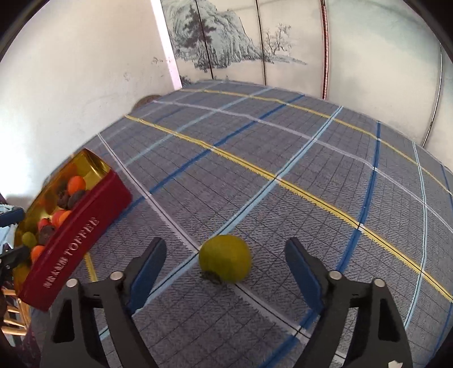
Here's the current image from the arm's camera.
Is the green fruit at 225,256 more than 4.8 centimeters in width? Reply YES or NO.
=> NO
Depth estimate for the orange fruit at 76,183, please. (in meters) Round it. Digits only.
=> 0.21
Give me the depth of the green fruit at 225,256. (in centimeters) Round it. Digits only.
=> 11
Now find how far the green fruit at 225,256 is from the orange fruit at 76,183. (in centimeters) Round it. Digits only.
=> 27
